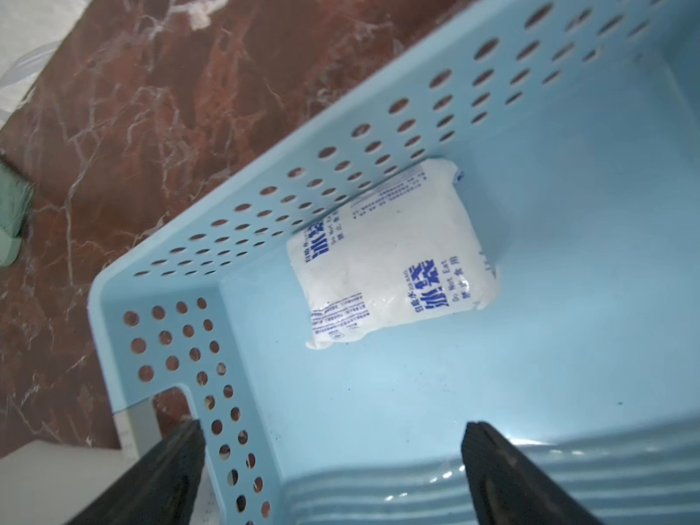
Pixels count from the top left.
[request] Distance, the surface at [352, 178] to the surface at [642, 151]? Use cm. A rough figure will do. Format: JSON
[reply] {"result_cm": 13}
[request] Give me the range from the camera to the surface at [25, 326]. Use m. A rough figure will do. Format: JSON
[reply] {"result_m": 0.33}
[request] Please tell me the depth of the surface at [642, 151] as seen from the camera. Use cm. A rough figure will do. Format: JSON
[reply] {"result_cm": 14}
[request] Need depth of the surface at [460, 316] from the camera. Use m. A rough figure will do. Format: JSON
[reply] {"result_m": 0.17}
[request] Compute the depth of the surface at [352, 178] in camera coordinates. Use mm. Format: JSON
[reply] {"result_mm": 151}
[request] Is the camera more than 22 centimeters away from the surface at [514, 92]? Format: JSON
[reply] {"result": false}
